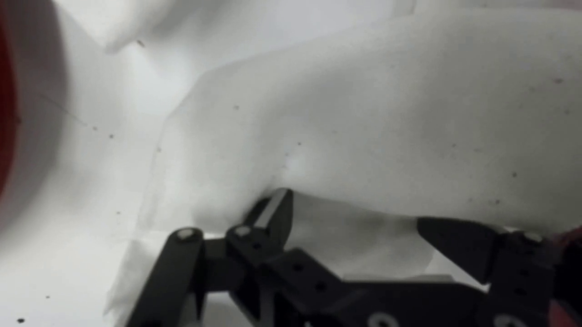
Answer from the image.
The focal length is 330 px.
[request] Give the depth of the point at (147, 266) relative to the camera. Reply in plain English.
[reply] From the viewpoint of this photo, the point at (147, 266) is 171 millimeters away.
[request] Distance of the point at (113, 230) from camera < 80 millimeters?
[reply] No
[request] Length of the straight line joining the point at (350, 211) and the point at (113, 230)? Reply in plain English.
[reply] The distance of the point at (350, 211) from the point at (113, 230) is about 115 millimeters.
